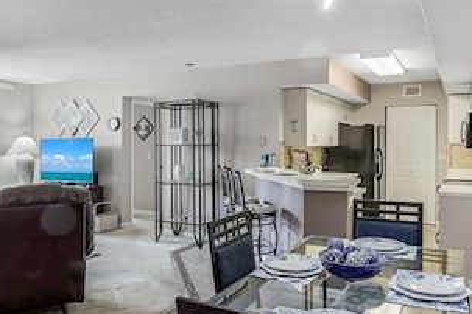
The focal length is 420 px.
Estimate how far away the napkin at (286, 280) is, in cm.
206.9
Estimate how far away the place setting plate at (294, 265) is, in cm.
217.6
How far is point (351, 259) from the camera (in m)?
1.96
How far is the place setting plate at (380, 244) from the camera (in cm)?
252.2
